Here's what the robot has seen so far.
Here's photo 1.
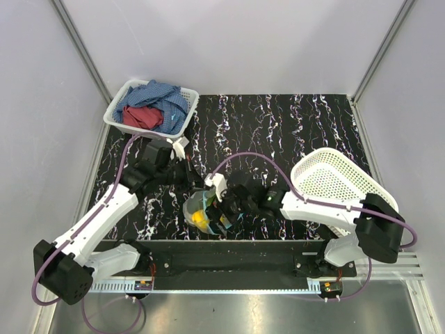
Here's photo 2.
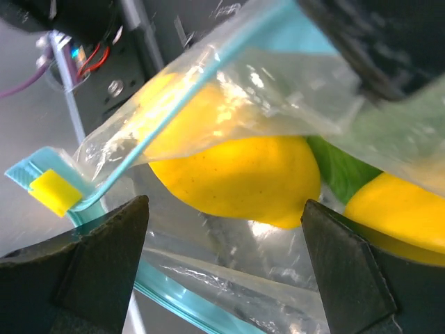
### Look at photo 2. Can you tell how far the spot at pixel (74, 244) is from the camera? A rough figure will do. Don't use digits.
eight centimetres

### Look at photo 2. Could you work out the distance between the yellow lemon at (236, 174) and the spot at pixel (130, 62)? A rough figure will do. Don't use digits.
twenty-three centimetres

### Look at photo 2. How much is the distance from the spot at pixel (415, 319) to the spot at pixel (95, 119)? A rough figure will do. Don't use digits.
thirty-three centimetres

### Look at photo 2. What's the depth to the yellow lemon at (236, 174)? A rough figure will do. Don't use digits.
thirteen centimetres

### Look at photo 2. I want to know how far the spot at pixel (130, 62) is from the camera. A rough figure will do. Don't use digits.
twenty-nine centimetres

